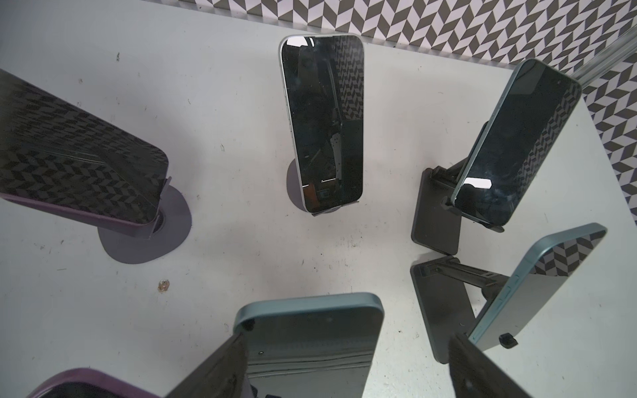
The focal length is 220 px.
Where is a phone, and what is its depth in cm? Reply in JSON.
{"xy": [540, 96], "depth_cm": 22.4}
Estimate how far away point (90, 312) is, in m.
0.216
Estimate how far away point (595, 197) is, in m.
0.438
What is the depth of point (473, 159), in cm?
24.4
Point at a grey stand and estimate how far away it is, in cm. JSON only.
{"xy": [129, 250], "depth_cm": 23.6}
